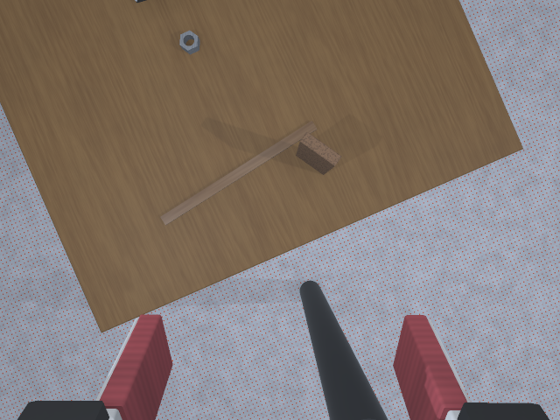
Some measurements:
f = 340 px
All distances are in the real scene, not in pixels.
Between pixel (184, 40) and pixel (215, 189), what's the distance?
22.3cm

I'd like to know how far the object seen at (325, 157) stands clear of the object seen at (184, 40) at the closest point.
21.1cm

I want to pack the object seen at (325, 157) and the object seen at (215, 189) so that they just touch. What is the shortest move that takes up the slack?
1.1cm

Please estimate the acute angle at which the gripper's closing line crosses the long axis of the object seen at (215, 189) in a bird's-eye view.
32 deg

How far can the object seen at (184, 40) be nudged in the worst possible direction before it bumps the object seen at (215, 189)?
17.9cm

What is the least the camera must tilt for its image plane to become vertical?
90 deg

